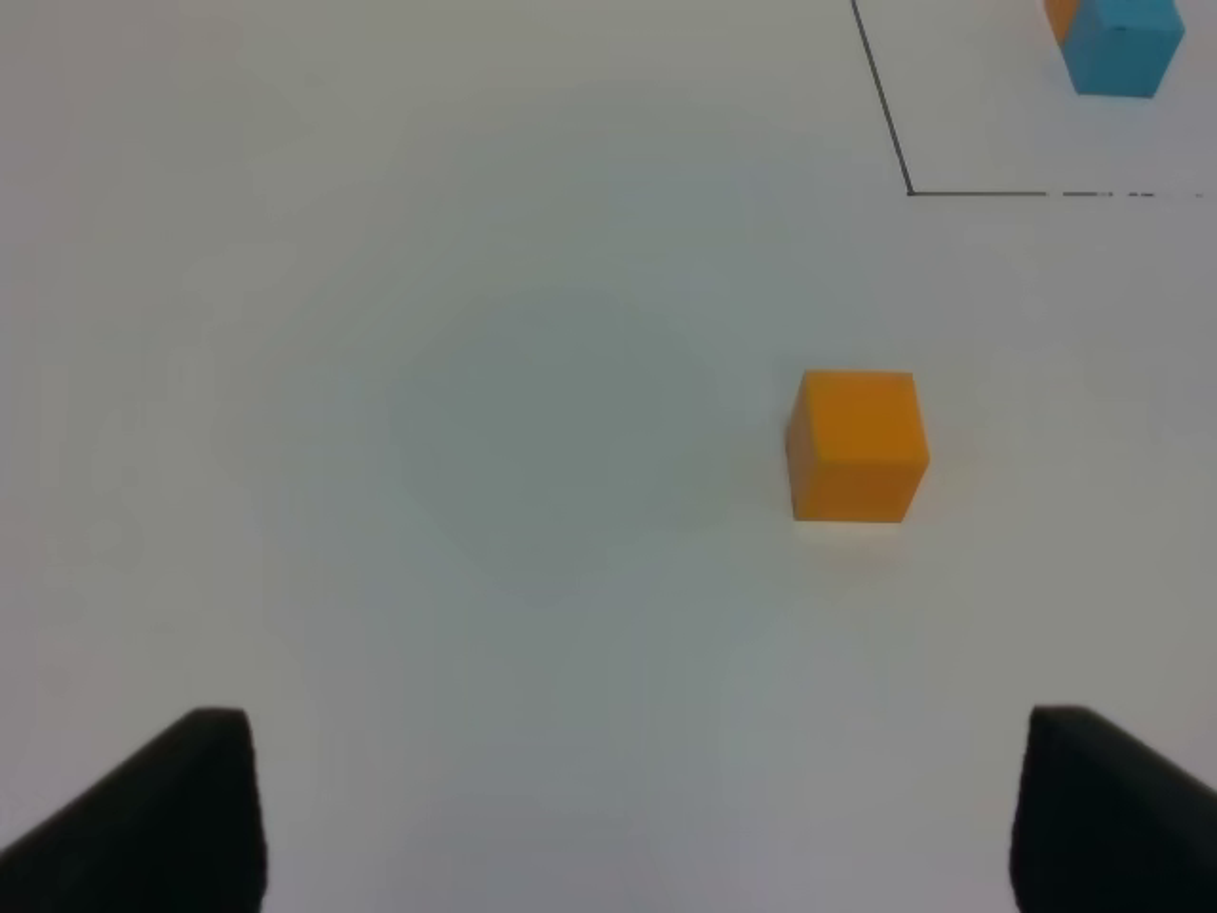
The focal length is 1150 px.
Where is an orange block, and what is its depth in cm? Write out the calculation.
Location: (856, 438)
Endpoints: (857, 371), (857, 520)
Apparent span = 520 − 371 = 149 px
Actual span ≈ 4.2 cm
Depth = focal length × actual span / apparent span = 1150 × 4.2 / 149 = 32.4 cm
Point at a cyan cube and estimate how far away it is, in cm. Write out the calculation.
Location: (1122, 42)
Endpoints: (1062, 49), (1174, 49)
Apparent span = 1174 − 1062 = 112 px
Actual span ≈ 4.6 cm
Depth = focal length × actual span / apparent span = 1150 × 4.6 / 112 = 47.2 cm
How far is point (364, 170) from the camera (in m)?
0.428
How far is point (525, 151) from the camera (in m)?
0.439
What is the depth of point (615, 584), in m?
0.315
